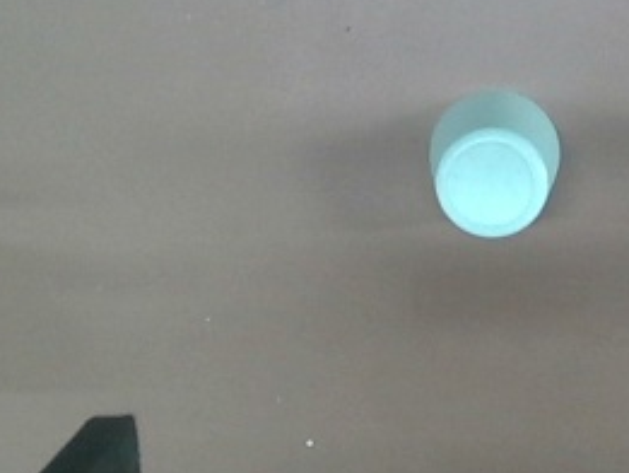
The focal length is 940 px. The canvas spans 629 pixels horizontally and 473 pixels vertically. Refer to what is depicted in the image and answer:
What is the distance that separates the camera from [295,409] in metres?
0.603

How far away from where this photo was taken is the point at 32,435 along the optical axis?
64.2cm

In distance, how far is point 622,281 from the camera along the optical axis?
1.773ft

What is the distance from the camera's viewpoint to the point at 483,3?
0.514 metres

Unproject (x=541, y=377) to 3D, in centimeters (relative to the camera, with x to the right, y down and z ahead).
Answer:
(13.8, 8.6, 56.7)

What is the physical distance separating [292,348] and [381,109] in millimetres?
157

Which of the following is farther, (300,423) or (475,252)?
(300,423)

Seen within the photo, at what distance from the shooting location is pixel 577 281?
0.546m

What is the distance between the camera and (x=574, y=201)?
1.751 ft

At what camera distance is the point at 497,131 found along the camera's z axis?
17.34 inches

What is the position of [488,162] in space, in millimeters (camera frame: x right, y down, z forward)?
(83, -35, 442)

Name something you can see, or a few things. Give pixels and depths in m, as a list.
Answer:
- mint cup [497,160]: 0.441 m

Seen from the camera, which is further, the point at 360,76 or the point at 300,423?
the point at 300,423

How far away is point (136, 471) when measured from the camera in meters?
0.169

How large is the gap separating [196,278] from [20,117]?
5.56 inches

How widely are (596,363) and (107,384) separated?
0.301 metres

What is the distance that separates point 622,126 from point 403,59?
13.3 cm
